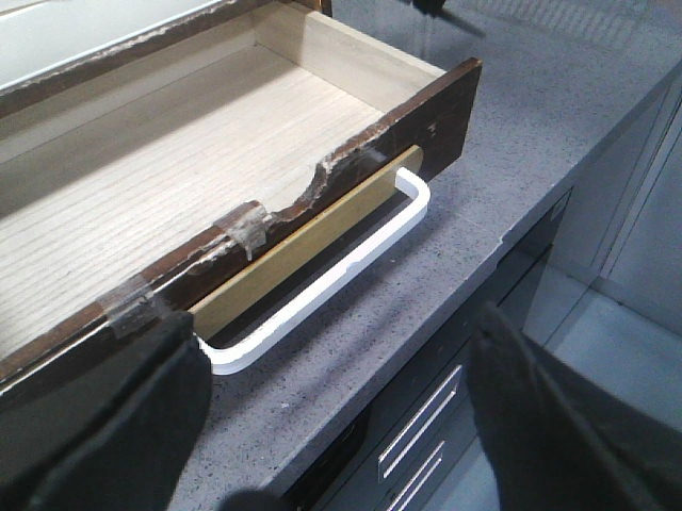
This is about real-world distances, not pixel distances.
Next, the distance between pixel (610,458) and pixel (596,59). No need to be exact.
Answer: roughly 0.70 meters
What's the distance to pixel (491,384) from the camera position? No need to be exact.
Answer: I'd say 0.10 meters.
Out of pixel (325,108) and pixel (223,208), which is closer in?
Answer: It's pixel (223,208).
